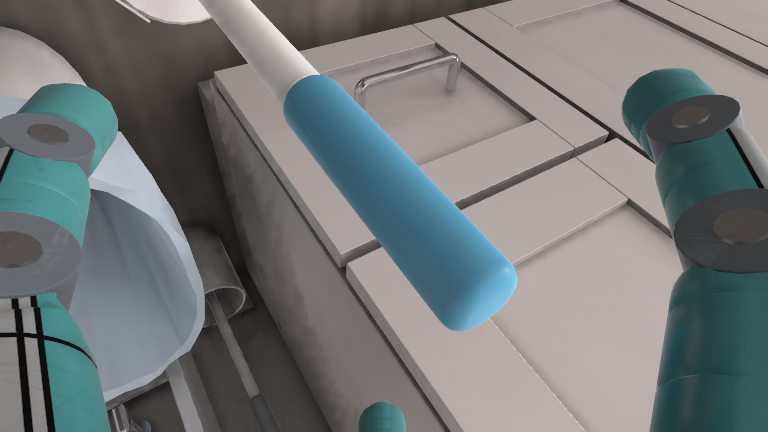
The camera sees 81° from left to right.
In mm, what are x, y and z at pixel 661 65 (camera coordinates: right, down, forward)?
(335, -182, 547)

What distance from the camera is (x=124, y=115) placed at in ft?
1.79

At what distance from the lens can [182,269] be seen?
401 millimetres

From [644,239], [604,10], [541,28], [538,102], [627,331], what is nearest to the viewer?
[627,331]

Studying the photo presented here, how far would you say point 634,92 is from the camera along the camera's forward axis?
109mm

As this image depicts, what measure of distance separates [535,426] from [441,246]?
0.17 metres

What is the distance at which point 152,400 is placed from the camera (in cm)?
70.0

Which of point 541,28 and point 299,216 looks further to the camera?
point 541,28

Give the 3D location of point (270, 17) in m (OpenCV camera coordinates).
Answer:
(-0.141, -0.247, 0.564)

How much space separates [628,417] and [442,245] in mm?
212

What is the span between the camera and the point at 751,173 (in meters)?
0.07

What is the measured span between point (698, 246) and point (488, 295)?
2.52 inches

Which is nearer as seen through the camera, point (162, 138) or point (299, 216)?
point (299, 216)

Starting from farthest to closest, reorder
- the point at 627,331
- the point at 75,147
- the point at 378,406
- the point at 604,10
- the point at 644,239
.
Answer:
the point at 604,10
the point at 644,239
the point at 627,331
the point at 378,406
the point at 75,147

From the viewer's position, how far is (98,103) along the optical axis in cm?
10.6

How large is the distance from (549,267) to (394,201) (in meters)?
0.23

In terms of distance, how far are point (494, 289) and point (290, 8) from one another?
0.55 meters

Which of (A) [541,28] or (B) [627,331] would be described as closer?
(B) [627,331]

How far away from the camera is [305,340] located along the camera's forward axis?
0.58 metres

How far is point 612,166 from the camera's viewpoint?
40.6 cm

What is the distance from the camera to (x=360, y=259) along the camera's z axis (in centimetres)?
31.9

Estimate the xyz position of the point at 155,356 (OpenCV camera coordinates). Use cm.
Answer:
(-23.3, 14.3, 46.1)

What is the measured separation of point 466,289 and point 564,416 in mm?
179
